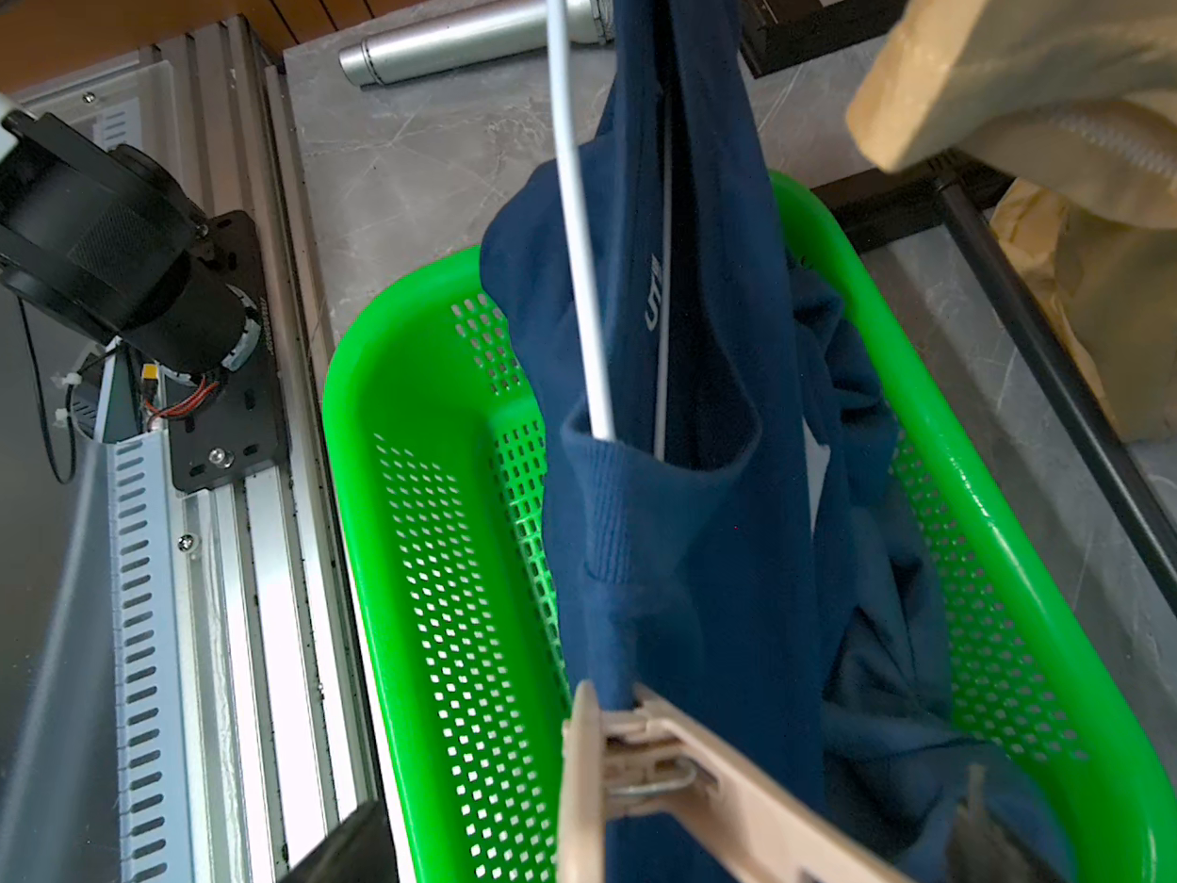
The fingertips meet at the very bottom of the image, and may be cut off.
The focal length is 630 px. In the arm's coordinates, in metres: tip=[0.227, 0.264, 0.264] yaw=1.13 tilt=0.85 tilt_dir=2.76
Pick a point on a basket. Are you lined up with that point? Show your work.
Basket: at (358, 411)
Going straight down, the gripper lands at: (675, 831)
Gap right in the image ≈ -0.163 m
Gap up in the image ≈ 0.151 m
Image right, in the arm's axes = (cos(yaw), sin(yaw)) = (cos(1.13), sin(1.13)) = (0.427, 0.904)
Image up, in the arm's axes = (-sin(yaw), cos(yaw)) = (-0.904, 0.427)
Move = gap right × image right + gap up × image up = -0.163 × (0.427, 0.904) + 0.151 × (-0.904, 0.427) = (-0.206, -0.083) m
Target = tip + move = (0.227, 0.264) + (-0.206, -0.083) = (0.021, 0.181) m
Distance to move = √((-0.206)² + (-0.083)²) = 0.222 m
Lined up (within 0.02 m)? 0.222 ≥ 0.02, so no
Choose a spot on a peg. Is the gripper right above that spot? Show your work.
Peg: at (667, 772)
Going straight down, the gripper lands at: (675, 831)
Gap right in the image ≈ -0.002 m
Gap up in the image ≈ 0.008 m
Image right, in the arm's axes = (cos(yaw), sin(yaw)) = (cos(1.13), sin(1.13)) = (0.427, 0.904)
Image up, in the arm's axes = (-sin(yaw), cos(yaw)) = (-0.904, 0.427)
Move = gap right × image right + gap up × image up = -0.002 × (0.427, 0.904) + 0.008 × (-0.904, 0.427) = (-0.008, 0.002) m
Target = tip + move = (0.227, 0.264) + (-0.008, 0.002) = (0.219, 0.266) m
Distance to move = √((-0.008)² + 0.002²) = 0.008 m
Lined up (within 0.02 m)? 0.008 < 0.02, so yes
